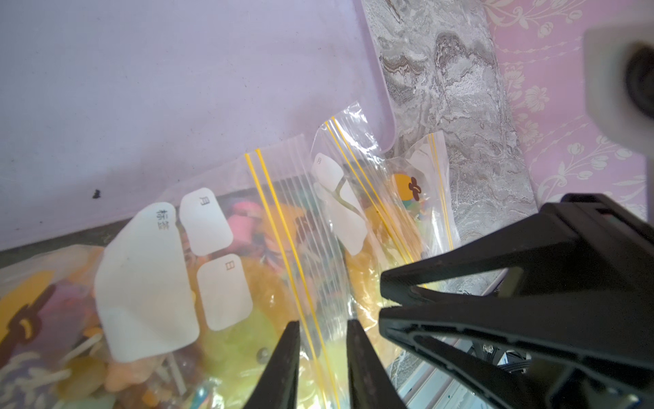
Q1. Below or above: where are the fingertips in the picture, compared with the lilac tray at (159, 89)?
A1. below

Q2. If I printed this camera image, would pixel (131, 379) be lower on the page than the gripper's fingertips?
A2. yes

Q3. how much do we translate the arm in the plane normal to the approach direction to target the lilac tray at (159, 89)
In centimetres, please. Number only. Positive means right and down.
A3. -11.0, -8.1

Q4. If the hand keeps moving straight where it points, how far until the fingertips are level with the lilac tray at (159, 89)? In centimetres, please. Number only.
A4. 10.6

